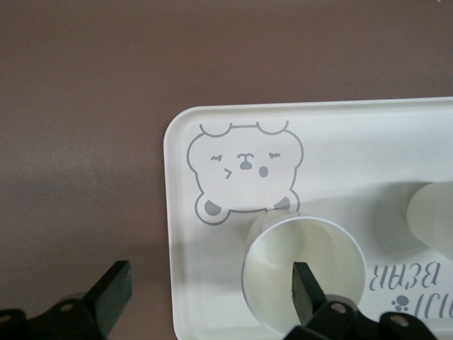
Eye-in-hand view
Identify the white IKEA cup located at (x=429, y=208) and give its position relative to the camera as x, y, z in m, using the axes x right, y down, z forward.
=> (0.160, 0.028, 0.216)
